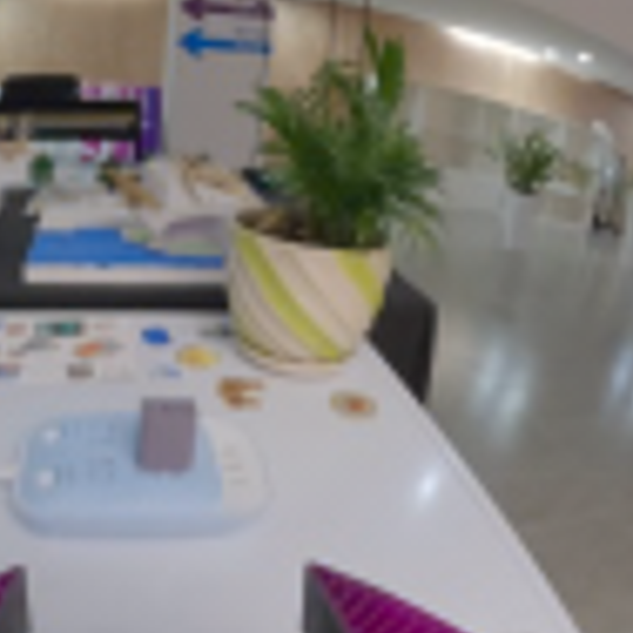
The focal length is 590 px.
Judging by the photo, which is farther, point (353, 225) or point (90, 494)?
point (353, 225)

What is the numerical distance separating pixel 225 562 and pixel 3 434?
0.751 feet

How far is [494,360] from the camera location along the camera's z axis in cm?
293.8

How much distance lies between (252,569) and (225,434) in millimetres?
130

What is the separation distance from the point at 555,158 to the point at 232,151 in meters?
3.145

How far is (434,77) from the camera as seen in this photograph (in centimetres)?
566.8

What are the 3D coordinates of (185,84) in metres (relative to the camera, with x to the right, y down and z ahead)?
(-0.763, -1.485, 3.472)

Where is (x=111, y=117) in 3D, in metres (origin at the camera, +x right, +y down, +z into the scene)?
(-1.305, -1.352, 3.608)

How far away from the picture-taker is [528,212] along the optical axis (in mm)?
5204

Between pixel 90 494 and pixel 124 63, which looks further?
pixel 124 63

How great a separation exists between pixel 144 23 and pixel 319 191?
5494 mm

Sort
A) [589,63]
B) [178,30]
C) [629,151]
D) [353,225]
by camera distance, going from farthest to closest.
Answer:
[629,151]
[589,63]
[178,30]
[353,225]

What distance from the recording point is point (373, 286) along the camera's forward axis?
60.1cm

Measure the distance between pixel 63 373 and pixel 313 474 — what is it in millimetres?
274

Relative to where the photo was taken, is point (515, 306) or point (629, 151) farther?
point (629, 151)

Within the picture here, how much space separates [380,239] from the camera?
61.9 cm

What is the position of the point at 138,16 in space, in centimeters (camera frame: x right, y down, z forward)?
(-155.9, -295.3, 501.7)

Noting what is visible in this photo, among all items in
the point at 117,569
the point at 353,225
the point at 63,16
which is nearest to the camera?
the point at 117,569

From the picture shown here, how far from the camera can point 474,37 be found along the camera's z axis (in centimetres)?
560.5

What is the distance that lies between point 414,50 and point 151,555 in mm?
5974

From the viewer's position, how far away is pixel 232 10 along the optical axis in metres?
3.361

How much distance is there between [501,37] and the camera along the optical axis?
17.187 feet

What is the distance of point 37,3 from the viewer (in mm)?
4610
